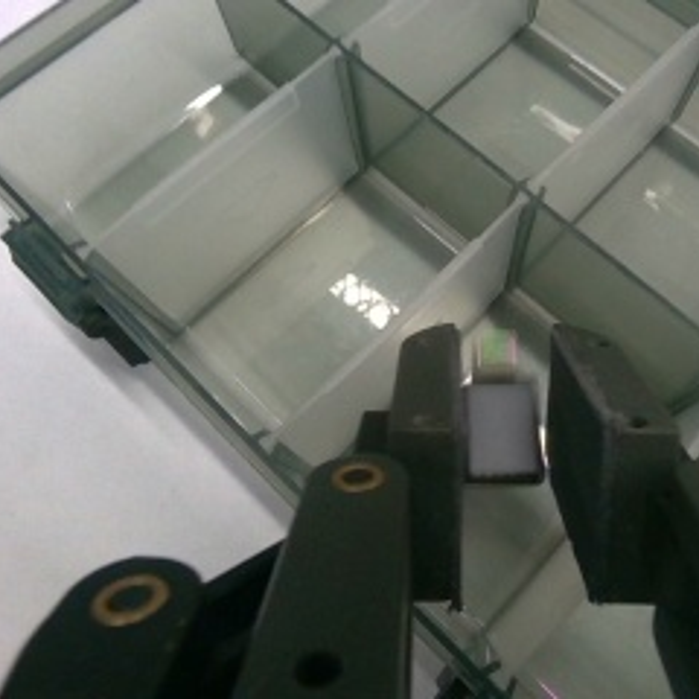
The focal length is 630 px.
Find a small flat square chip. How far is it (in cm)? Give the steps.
Pixel: (502, 432)
Opposite edges: (503, 382), (503, 482)
Span in pixels = 482 - 382 = 100 px
True span ≈ 1.5 cm
Depth = focal length · true span / span in pixels = 630 · 1.5 / 100 = 9.4 cm
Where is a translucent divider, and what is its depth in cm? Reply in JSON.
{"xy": [377, 371], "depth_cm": 9.8}
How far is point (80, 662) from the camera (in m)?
0.049
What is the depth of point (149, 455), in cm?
14.1
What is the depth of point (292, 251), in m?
0.154
